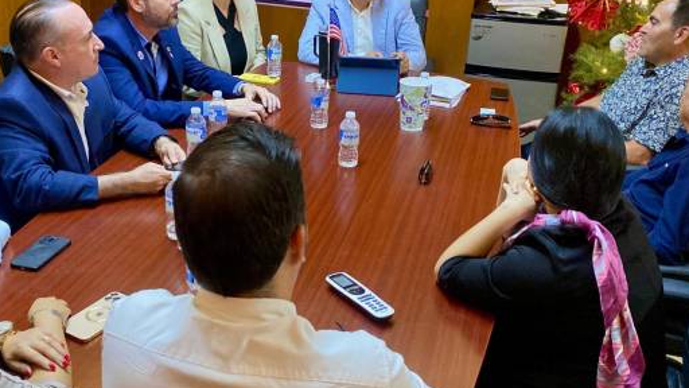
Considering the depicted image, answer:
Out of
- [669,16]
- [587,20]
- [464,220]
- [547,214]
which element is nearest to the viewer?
[547,214]

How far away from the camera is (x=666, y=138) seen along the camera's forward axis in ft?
8.44

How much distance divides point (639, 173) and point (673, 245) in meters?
0.38

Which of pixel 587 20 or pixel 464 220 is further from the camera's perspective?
pixel 587 20

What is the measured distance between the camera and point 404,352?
131cm

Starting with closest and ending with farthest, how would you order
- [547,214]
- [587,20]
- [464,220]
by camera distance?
[547,214] → [464,220] → [587,20]

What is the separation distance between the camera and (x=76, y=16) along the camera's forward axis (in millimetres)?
1925

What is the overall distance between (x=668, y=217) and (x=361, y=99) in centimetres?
121

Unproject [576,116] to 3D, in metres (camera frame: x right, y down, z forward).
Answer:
(0.43, -0.15, 1.39)

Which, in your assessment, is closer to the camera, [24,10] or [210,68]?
[24,10]

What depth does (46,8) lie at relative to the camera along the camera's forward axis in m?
1.89

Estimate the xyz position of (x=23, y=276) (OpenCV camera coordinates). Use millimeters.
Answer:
(-679, 176, 1467)

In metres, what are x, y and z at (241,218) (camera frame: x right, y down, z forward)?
(-0.12, 0.03, 0.84)

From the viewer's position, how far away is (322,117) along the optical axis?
247cm

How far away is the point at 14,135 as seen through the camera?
181 cm

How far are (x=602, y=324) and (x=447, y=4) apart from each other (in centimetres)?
308

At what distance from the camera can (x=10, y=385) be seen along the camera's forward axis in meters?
1.05

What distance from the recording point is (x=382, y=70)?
2.85 metres

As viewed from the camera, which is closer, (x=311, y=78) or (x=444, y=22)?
(x=311, y=78)

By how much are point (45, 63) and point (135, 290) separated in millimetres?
810

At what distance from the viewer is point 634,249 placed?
4.79ft

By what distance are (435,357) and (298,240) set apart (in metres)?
0.49

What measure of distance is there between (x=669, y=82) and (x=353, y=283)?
1.67 m
